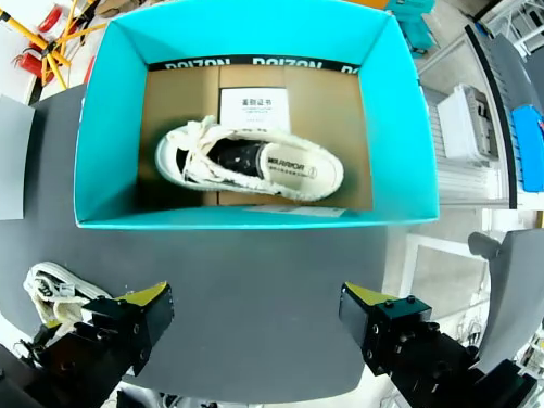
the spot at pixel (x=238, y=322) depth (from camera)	34.5 cm
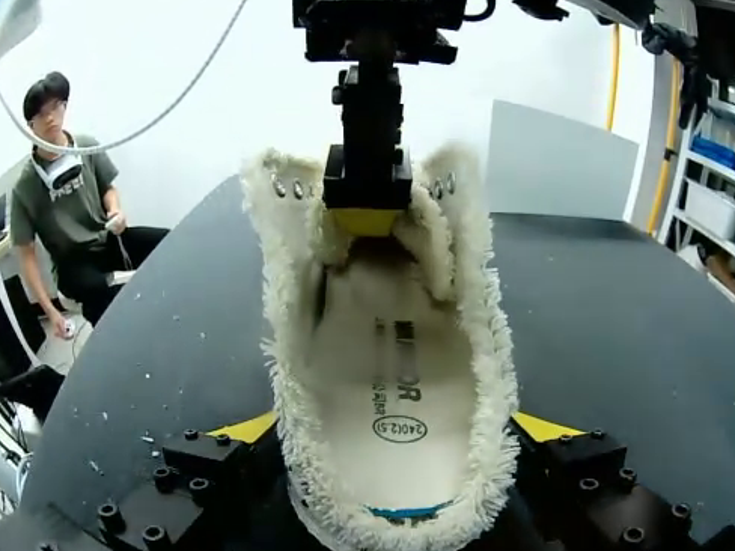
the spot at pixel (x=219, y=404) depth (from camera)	13.1 cm
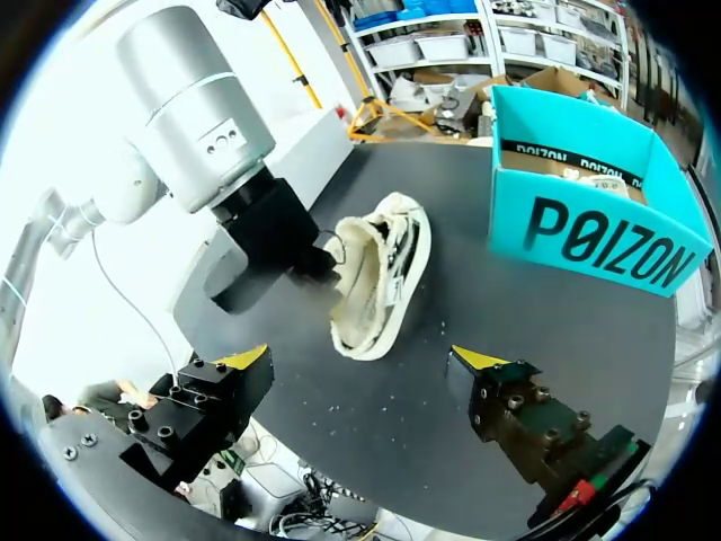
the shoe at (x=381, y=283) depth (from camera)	26.6 cm
